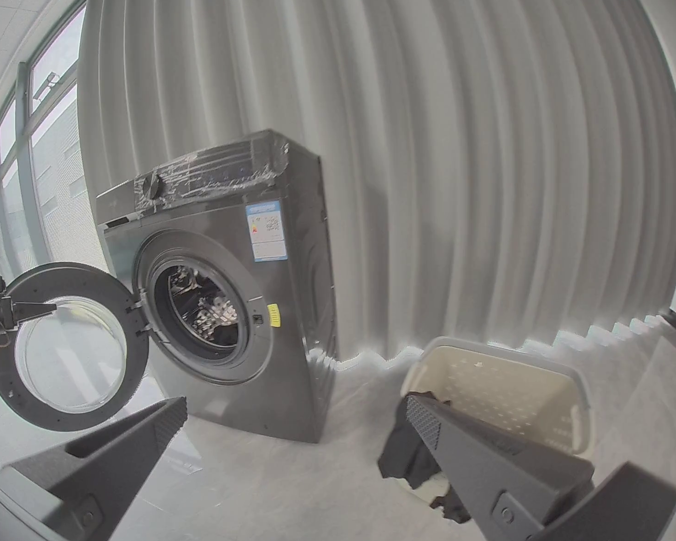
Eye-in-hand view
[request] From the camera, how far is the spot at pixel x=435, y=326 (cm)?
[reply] 94.8 cm
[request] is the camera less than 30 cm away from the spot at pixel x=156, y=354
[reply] No
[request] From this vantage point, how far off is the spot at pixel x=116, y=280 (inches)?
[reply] 18.4 in
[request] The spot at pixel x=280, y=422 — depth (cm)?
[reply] 61.0 cm
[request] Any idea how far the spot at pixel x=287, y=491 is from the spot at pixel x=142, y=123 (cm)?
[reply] 145.5 cm
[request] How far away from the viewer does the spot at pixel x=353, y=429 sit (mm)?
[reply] 694 mm
